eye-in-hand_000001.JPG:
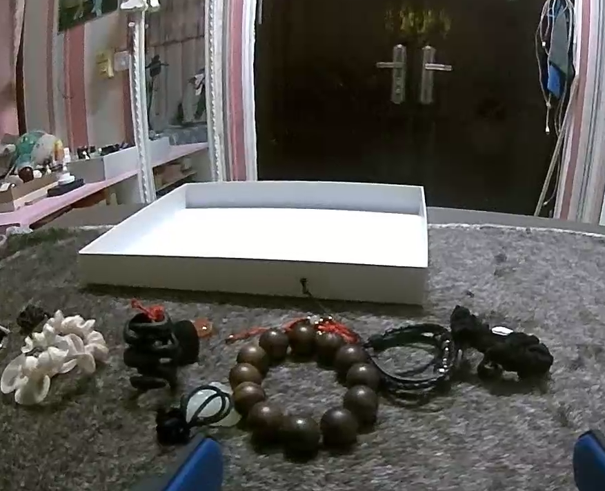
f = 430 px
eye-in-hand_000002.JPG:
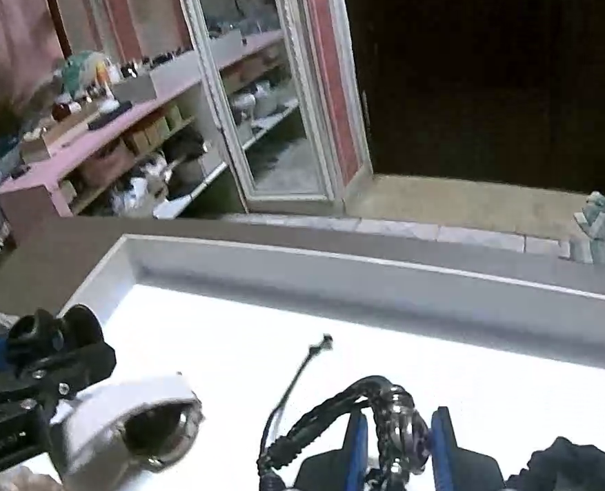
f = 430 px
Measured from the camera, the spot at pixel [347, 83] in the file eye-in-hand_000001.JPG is 73 inches away.
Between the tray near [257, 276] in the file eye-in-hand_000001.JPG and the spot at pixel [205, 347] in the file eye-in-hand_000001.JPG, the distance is 3 inches.
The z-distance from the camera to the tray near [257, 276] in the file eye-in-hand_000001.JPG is 13 inches.
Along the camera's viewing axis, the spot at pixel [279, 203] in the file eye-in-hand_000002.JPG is 71 inches out.
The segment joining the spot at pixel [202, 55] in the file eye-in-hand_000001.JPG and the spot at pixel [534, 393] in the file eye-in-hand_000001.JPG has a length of 77 inches.
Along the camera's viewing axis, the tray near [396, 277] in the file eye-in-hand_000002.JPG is 8 inches out.
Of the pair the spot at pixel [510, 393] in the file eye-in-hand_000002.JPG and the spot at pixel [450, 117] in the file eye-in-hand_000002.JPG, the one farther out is the spot at pixel [450, 117] in the file eye-in-hand_000002.JPG.
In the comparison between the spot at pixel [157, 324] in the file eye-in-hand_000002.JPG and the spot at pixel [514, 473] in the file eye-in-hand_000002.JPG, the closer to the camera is the spot at pixel [514, 473] in the file eye-in-hand_000002.JPG.
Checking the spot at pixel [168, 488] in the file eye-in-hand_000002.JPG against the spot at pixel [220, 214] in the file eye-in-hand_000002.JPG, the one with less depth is the spot at pixel [168, 488] in the file eye-in-hand_000002.JPG.
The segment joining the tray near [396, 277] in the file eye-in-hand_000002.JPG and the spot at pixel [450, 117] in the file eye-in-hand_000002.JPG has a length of 61 inches.
